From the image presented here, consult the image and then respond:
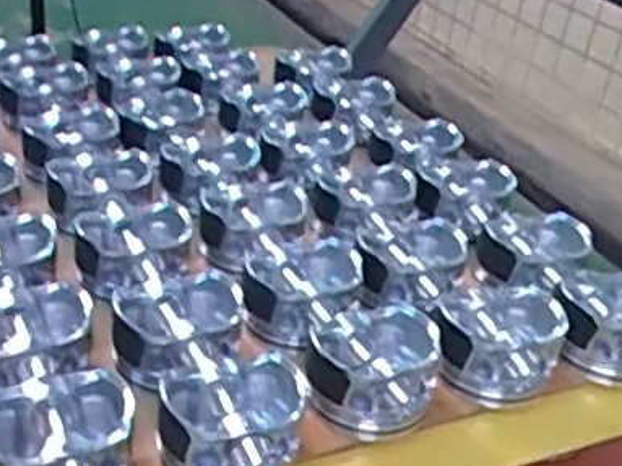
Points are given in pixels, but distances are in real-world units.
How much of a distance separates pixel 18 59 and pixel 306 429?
19.87 inches

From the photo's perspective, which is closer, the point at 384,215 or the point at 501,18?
the point at 384,215

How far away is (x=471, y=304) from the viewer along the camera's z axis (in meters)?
0.616

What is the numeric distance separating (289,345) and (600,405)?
0.209m

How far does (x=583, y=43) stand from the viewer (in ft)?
8.090

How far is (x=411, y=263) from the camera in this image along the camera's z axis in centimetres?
64.7

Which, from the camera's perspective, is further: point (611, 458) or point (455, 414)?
point (611, 458)

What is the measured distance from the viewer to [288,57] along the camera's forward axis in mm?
951

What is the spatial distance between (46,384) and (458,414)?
0.851 ft

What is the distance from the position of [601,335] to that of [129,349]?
311 millimetres

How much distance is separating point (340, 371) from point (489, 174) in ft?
0.966

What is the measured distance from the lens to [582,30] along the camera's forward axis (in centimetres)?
244.6

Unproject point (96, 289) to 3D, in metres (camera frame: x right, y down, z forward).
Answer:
(-0.149, 0.040, 0.624)

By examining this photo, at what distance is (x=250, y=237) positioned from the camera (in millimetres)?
673

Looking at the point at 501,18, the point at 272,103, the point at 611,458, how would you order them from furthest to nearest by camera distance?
the point at 501,18
the point at 272,103
the point at 611,458

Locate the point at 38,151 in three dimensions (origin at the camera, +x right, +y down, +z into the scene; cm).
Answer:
(-22.5, -6.7, 73.8)

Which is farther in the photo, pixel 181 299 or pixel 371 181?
pixel 371 181

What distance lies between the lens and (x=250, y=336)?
1.998 feet

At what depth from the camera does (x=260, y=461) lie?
49.6 centimetres

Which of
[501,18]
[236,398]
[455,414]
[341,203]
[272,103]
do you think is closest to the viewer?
[236,398]

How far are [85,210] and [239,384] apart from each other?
0.675 feet

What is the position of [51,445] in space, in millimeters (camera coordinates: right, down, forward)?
(-132, 108, 456)

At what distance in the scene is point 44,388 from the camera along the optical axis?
0.486m
